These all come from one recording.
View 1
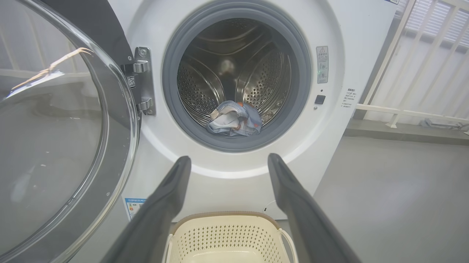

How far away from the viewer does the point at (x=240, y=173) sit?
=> Roughly 19.1in
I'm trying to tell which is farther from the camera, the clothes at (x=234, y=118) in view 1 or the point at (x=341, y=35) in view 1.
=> The clothes at (x=234, y=118) in view 1
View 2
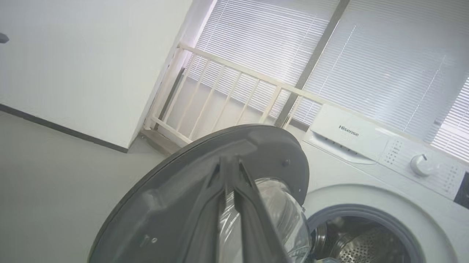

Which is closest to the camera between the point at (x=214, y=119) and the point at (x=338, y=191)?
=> The point at (x=338, y=191)
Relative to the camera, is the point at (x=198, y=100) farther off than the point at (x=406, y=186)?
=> Yep
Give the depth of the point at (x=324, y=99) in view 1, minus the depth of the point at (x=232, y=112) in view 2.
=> -37.8in
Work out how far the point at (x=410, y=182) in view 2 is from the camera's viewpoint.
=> Roughly 16.4in
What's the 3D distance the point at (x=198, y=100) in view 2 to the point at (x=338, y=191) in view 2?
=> Roughly 49.0in
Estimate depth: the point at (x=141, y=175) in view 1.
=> Roughly 16.9in
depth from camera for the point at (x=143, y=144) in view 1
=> Roughly 15.4in
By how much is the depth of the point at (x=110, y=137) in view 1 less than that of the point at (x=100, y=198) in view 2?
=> 22.8in
